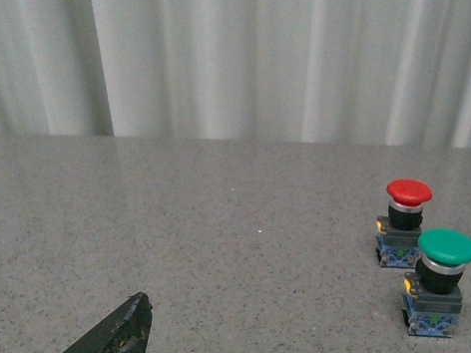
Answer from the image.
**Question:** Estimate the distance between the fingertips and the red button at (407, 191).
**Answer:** 26.0cm

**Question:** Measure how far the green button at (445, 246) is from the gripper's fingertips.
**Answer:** 19.3cm

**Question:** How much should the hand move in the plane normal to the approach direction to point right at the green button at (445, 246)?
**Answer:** 10.5cm right; 8.1cm down

